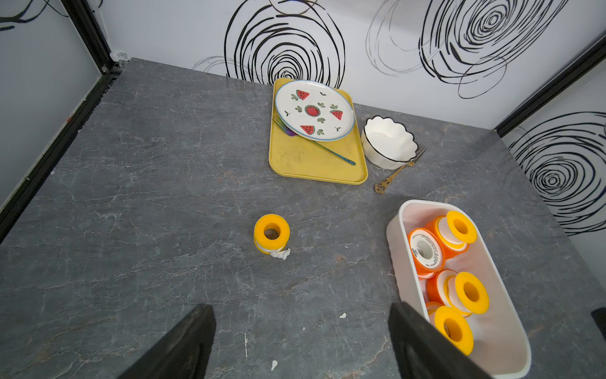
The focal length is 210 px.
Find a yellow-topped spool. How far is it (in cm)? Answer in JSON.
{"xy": [272, 229], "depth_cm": 36.9}
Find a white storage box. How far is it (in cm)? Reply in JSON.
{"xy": [502, 346], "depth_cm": 32.0}
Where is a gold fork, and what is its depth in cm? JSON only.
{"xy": [382, 186], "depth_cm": 47.6}
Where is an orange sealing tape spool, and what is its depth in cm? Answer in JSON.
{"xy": [428, 257], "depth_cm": 35.8}
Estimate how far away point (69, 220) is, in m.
0.31
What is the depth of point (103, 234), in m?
0.31
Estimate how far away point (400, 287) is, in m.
0.35
